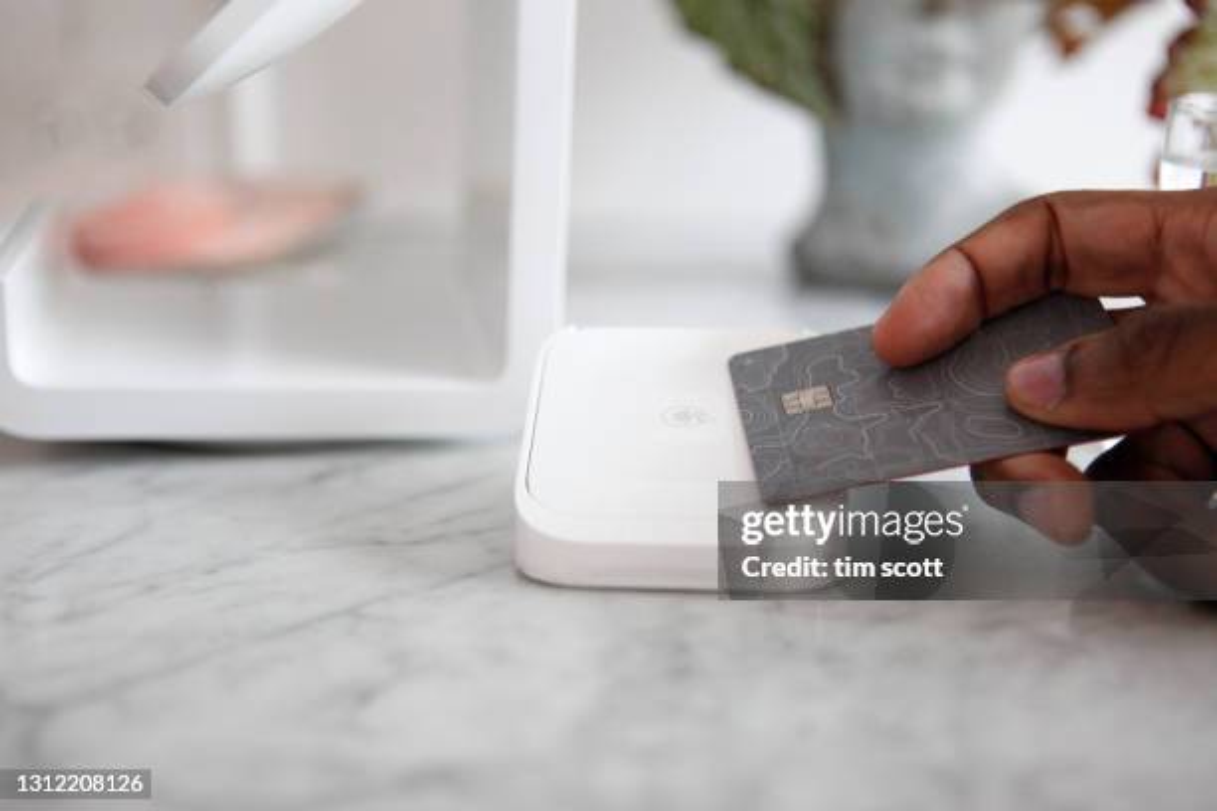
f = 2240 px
- How long is the gray credit card at (897,410) in reality?
A: 5.6 in B: 1.8 in C: 1.0 in D: 3.1 in
- D
- depth of the gray credit card at (897,410)
A: 18.5 in B: 69.4 in C: 35.9 in D: 134.4 in
- A
